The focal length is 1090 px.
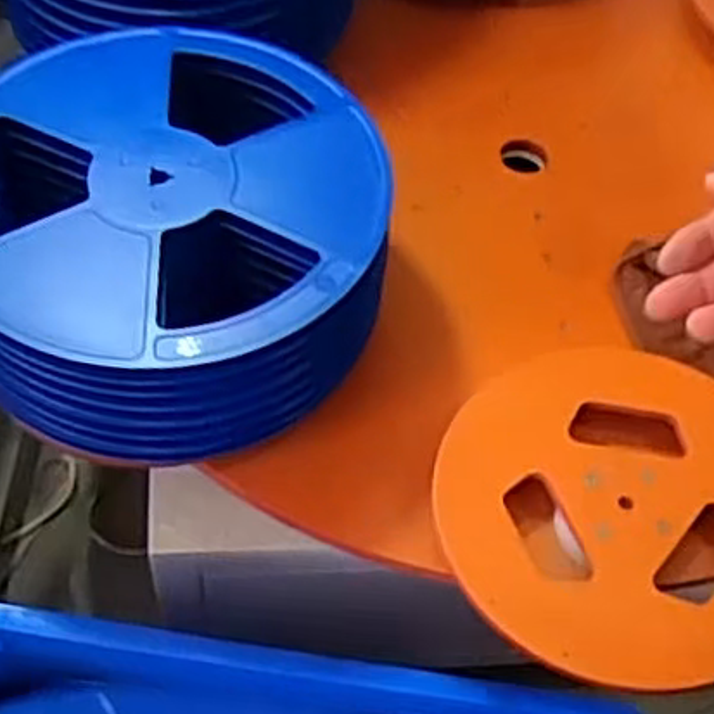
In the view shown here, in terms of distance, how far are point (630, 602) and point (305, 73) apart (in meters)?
0.455

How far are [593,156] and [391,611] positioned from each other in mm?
486

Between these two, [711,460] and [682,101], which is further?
[682,101]

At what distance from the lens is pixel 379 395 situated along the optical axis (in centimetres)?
89.5

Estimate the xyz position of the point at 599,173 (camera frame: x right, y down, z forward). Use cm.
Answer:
(22.5, -16.8, 104.7)

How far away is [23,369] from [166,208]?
15.0 centimetres

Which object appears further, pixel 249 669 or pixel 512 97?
pixel 512 97

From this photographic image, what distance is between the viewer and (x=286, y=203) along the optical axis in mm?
770

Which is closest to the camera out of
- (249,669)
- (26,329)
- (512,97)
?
(26,329)

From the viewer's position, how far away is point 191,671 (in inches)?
30.74

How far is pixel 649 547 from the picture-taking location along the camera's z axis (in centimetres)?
77.4

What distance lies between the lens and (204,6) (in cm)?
95.7

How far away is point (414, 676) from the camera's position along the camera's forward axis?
2.633 ft

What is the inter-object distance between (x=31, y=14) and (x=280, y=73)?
0.280 m

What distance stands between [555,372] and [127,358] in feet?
1.097

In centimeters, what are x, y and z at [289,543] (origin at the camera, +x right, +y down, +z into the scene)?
(-5.5, 15.3, 88.2)

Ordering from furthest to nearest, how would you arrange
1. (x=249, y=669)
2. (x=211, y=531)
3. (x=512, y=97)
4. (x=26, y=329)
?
1. (x=512, y=97)
2. (x=211, y=531)
3. (x=249, y=669)
4. (x=26, y=329)

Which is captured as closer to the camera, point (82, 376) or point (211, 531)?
point (82, 376)

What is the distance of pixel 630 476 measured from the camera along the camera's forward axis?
80.1 centimetres

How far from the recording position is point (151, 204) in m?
0.769

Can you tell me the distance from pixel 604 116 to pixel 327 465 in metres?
0.476

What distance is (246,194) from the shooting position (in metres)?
0.772

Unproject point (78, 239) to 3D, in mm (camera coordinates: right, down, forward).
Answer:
(-189, -79, 751)
